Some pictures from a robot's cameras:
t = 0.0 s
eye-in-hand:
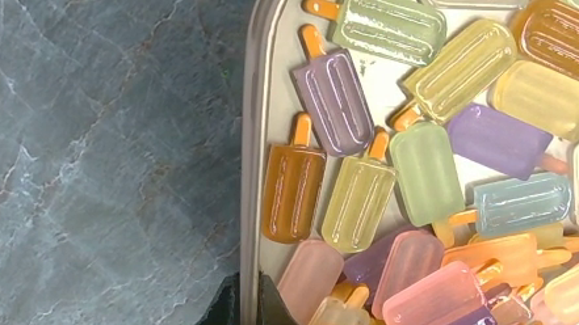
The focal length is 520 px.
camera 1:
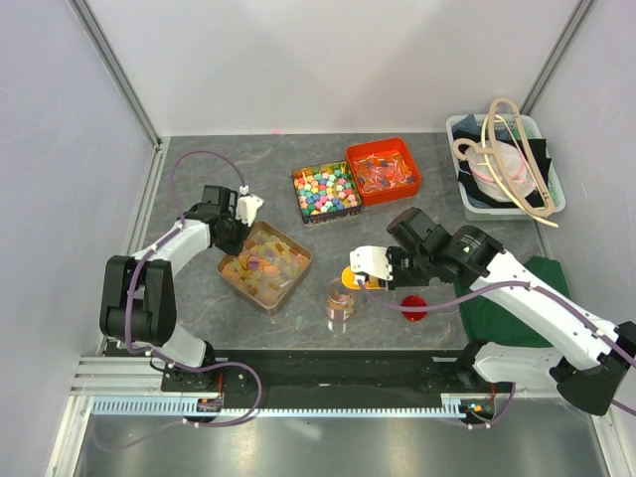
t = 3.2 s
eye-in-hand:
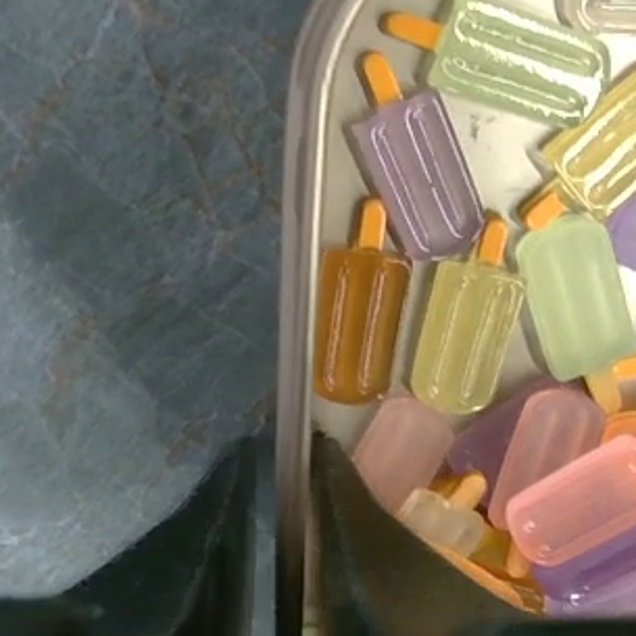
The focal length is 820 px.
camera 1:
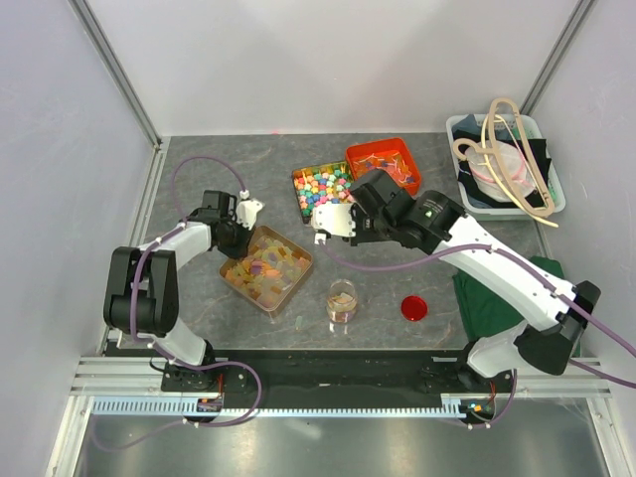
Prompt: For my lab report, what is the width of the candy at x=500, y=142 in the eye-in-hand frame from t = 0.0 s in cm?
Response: 1.5

